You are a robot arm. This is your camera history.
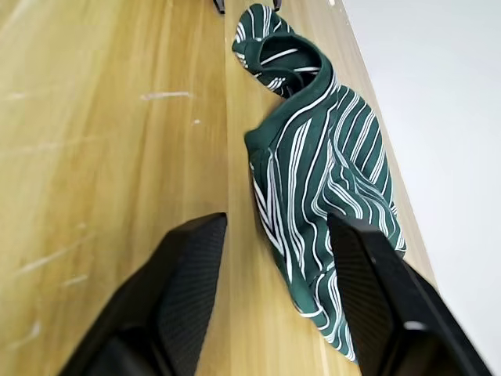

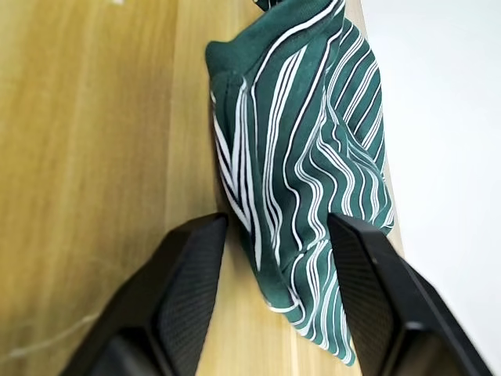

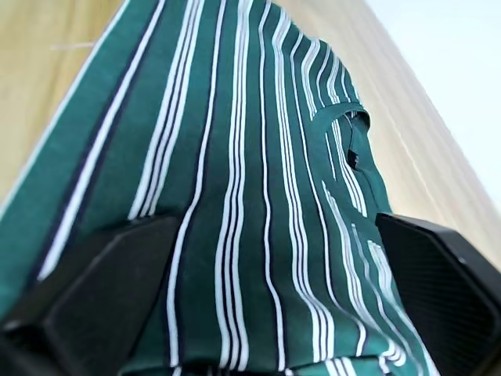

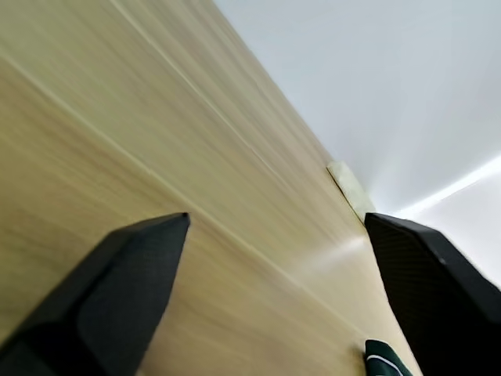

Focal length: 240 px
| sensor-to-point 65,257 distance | 8 centimeters |
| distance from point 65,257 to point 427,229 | 11 centimeters |
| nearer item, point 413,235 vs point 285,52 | Point 413,235 |
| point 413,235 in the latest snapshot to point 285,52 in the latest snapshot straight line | 56 centimeters |
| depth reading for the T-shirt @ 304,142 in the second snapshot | 15 centimeters |
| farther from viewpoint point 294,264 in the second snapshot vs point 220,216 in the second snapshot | Point 294,264 in the second snapshot |
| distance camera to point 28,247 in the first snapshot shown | 9 centimeters |
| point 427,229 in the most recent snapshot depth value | 7 centimeters |
